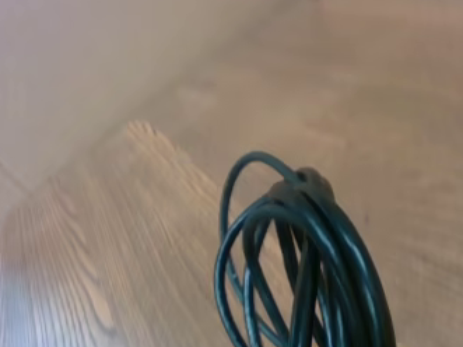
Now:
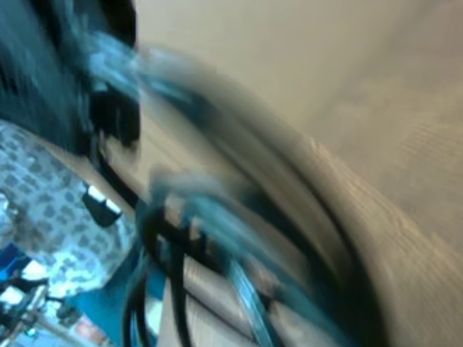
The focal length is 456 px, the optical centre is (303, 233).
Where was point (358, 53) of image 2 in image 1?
[208, 36]
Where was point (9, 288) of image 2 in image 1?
out of view
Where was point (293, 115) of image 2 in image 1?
[123, 90]
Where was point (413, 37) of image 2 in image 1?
[270, 32]
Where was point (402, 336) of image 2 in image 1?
out of view
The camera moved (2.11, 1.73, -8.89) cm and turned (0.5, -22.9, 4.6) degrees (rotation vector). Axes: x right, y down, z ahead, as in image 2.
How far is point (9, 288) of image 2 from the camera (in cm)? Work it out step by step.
Same point in image 1: out of view, so can't triangulate
Depth by eye ≈ 241.2 cm
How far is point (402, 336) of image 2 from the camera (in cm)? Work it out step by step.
Same point in image 1: out of view, so can't triangulate
Depth by eye ≈ 37.2 cm
